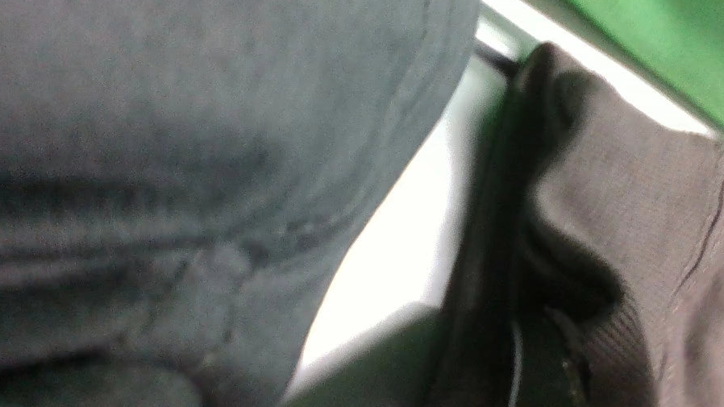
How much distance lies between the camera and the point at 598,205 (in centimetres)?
13.0

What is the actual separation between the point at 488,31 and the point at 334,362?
0.071 meters

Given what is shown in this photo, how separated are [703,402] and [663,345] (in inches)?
0.83

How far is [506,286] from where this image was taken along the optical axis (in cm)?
12.8

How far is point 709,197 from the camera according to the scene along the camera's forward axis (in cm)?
15.6

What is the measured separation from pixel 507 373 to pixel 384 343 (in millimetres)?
22

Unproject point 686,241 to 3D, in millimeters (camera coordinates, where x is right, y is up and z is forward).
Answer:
(68, -8, 151)

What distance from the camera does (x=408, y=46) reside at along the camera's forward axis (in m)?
0.092

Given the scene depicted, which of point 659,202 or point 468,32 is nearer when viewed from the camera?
point 468,32

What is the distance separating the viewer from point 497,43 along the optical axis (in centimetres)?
14.3

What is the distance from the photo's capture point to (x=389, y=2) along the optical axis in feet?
0.282

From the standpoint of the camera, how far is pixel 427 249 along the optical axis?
12.7 cm

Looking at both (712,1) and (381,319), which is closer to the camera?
(381,319)

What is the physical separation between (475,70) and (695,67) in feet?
0.210

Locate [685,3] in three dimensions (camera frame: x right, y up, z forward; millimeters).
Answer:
(68, 42, 150)

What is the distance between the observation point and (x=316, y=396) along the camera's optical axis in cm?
11.1

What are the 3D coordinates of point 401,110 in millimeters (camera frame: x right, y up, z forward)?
(5, 12, 93)

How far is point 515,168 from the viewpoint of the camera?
0.136 meters

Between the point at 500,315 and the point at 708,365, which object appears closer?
the point at 500,315

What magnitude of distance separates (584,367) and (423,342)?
0.092 feet
